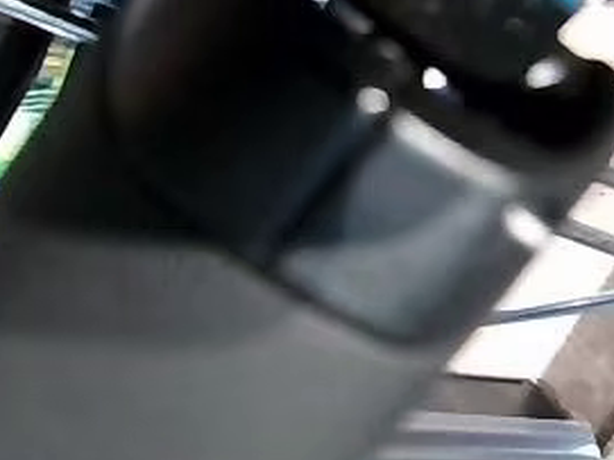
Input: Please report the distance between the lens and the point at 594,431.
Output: 39.1 inches or so.
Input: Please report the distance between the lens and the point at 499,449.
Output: 34.8 inches or so.
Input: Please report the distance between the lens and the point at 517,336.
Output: 39.7 inches or so.
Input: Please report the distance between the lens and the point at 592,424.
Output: 39.3 inches or so.
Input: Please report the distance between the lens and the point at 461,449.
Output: 33.6 inches or so.
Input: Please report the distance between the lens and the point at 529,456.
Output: 35.6 inches or so.
